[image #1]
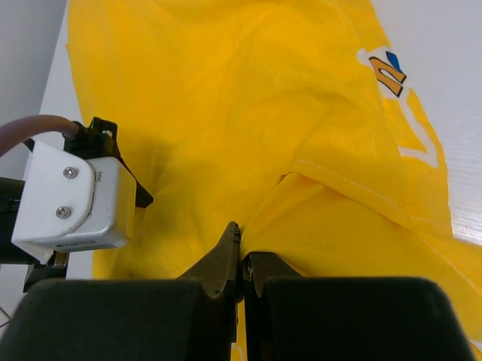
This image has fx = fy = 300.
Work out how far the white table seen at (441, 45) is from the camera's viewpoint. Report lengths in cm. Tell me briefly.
26.8 cm.
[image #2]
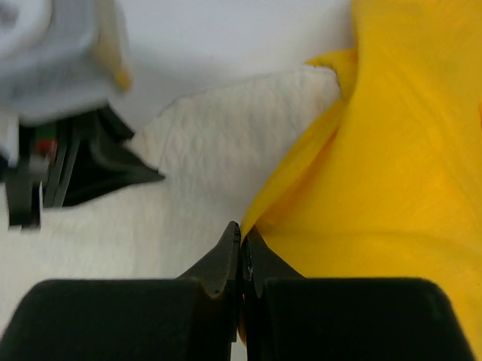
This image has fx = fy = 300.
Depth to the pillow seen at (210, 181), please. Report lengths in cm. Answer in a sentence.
It's about 23.4 cm away.
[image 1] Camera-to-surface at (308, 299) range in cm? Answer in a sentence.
The surface at (308, 299) sits about 3.3 cm away.
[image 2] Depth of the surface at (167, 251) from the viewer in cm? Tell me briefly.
Around 24.5 cm.
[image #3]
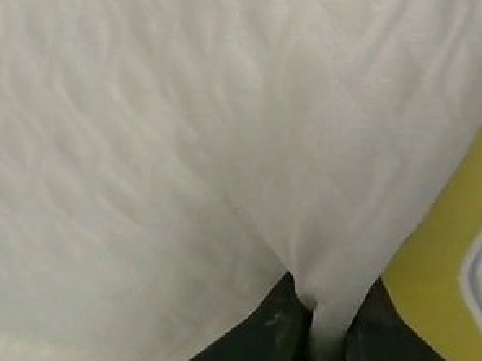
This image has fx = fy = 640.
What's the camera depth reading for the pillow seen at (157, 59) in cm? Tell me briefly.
22.3 cm from the camera.
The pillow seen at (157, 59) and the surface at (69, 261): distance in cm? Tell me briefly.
8.2 cm or so.
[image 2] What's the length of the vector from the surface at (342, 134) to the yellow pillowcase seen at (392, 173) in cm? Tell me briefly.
roughly 4.4 cm
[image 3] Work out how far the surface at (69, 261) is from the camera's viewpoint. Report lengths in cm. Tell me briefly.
Close to 24.7 cm.
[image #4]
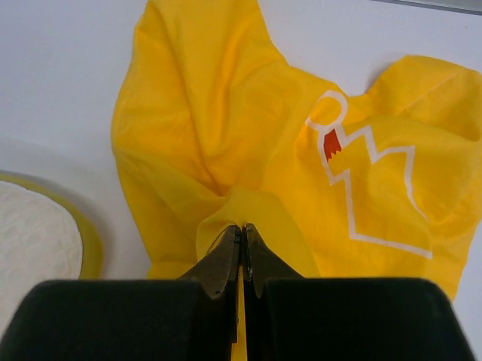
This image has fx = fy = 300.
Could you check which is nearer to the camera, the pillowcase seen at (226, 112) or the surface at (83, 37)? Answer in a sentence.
The pillowcase seen at (226, 112) sits closer.
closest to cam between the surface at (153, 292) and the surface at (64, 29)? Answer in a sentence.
The surface at (153, 292) is nearer the lens.
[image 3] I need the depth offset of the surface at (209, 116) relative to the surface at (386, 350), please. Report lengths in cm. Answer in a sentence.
The surface at (209, 116) sits 12.2 cm further back.
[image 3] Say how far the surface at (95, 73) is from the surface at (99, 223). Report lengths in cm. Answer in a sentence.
That's roughly 5.3 cm.
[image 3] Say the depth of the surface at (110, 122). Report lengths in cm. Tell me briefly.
23.3 cm, roughly.
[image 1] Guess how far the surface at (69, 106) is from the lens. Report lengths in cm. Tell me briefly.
About 57.3 cm from the camera.
